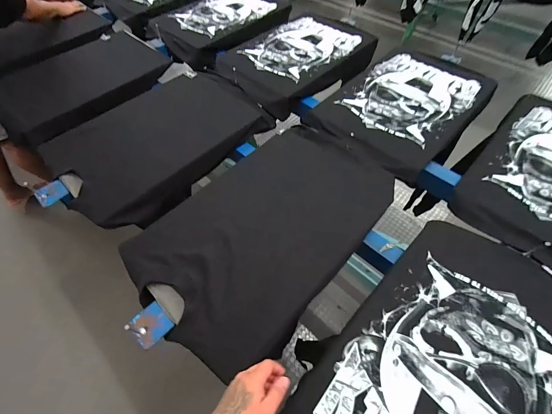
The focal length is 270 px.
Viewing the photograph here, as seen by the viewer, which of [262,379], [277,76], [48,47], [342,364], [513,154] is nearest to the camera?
[262,379]

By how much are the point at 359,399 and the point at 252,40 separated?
1.33 meters

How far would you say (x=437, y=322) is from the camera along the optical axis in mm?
568

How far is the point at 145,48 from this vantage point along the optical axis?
1200 millimetres

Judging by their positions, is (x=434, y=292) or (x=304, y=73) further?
(x=304, y=73)

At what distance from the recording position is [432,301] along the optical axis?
0.59 meters

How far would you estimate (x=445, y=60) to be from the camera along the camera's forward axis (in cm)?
117.6

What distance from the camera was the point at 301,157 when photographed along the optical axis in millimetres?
830

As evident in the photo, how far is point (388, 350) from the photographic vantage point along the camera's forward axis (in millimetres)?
536

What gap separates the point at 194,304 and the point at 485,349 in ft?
1.95

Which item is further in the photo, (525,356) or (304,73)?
(304,73)

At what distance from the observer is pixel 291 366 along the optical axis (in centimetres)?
119.2

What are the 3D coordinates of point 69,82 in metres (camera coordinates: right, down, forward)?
(-0.925, -0.557, 1.183)

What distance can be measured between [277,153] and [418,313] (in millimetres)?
547

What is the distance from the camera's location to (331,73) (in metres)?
1.16

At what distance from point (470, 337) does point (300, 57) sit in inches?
43.18

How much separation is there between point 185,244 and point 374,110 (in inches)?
30.02

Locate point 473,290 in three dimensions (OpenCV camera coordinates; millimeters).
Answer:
(430, 184, 610)

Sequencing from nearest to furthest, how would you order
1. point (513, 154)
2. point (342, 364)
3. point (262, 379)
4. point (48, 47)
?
point (262, 379)
point (342, 364)
point (513, 154)
point (48, 47)

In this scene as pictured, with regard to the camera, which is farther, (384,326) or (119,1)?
(119,1)

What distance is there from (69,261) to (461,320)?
83.88 inches

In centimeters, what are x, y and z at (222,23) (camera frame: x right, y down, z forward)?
(-26.3, -88.0, 131.6)

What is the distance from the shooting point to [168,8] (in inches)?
54.99
